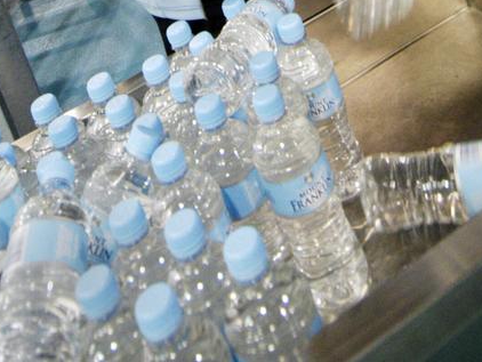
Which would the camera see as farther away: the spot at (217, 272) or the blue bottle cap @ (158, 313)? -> the spot at (217, 272)
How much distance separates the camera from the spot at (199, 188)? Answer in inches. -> approximately 28.9 in
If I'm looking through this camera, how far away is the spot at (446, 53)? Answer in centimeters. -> approximately 99.7 cm
